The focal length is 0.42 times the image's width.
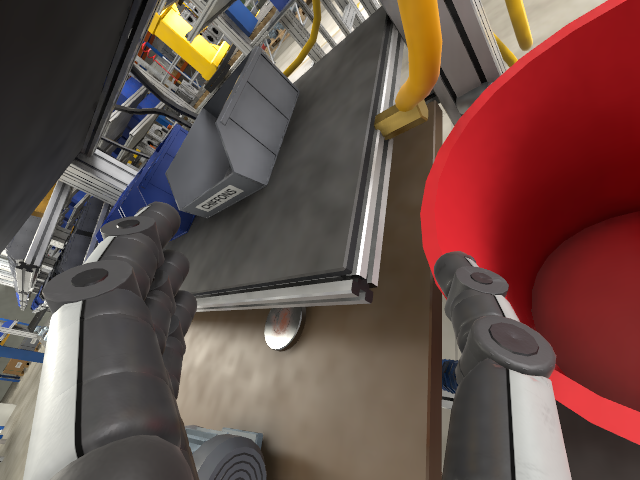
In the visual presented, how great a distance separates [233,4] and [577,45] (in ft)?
9.250

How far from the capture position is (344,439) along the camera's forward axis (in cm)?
31.6

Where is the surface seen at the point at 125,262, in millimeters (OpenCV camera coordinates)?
(-51, 6, 75)

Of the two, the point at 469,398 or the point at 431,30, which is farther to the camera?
the point at 431,30

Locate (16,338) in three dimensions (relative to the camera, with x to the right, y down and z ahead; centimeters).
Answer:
(-1646.2, 534.3, 1548.8)

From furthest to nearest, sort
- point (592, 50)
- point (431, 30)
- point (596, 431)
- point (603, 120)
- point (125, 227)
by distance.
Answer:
point (596, 431), point (603, 120), point (592, 50), point (431, 30), point (125, 227)

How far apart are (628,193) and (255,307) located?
44.0cm

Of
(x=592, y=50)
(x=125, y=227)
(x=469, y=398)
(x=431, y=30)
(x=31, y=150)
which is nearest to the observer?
(x=469, y=398)

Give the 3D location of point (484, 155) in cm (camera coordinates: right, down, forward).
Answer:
(14.4, -7.4, 25.0)

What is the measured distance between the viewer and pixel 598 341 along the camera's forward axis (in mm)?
303

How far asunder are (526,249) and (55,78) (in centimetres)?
64.7

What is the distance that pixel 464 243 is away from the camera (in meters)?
0.242

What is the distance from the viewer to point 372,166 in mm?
286

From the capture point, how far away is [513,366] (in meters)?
0.076

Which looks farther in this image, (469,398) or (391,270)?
(391,270)

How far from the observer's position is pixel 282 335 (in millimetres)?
451

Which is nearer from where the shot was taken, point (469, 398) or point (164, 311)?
point (469, 398)

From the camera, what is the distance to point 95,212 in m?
1.130

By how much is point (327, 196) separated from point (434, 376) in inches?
8.45

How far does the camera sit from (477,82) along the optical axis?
0.445 m

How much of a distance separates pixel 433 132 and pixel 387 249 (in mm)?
202

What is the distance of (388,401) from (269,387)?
0.207 meters

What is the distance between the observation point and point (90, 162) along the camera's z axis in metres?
0.936
